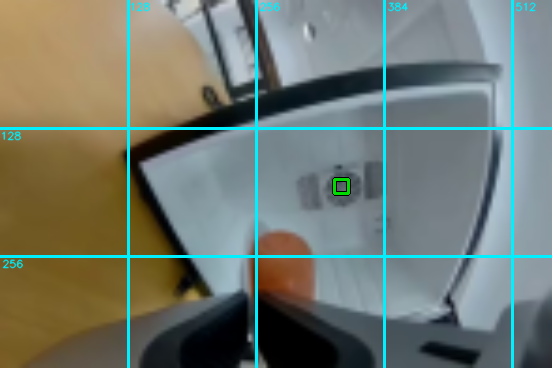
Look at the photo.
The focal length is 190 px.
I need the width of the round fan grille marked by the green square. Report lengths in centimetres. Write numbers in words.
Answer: eight centimetres
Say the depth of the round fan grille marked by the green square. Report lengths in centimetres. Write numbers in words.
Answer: thirty-nine centimetres
